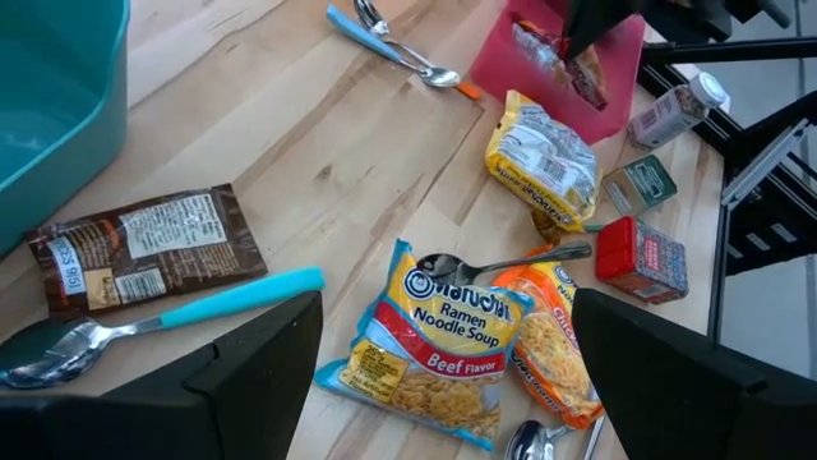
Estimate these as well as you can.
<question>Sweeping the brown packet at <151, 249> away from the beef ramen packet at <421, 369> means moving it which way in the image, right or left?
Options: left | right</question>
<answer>left</answer>
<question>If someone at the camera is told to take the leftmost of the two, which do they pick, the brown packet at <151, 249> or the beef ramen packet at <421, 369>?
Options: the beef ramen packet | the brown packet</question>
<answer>the brown packet</answer>
